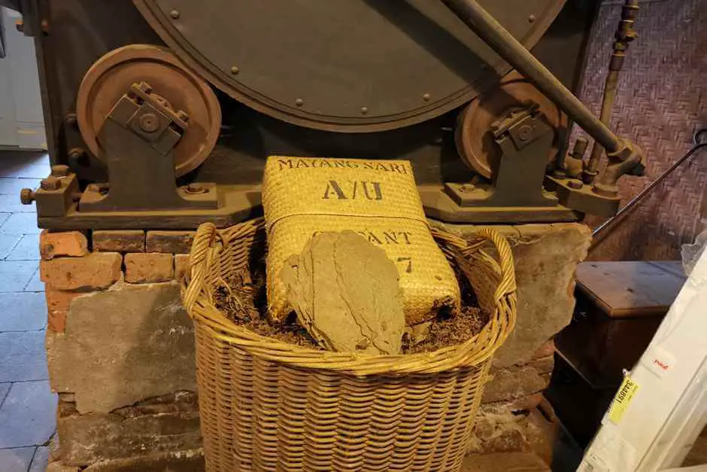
In this image, the depth of the metal pipe at pixel (606, 120) is roughly 2.35 metres.
Comparing the red brick at pixel (82, 271) and the spot at (325, 362), the smaller distance from the camera belongs to the spot at (325, 362).
The vector from the red brick at pixel (82, 271) to the basket handle at pixel (200, 262) has a length of 0.43 metres.
The range from the camera to the basket handle at pixel (200, 262) is 1.83 metres.
The metal support bracket at pixel (143, 159) is at a depth of 2.06 metres.
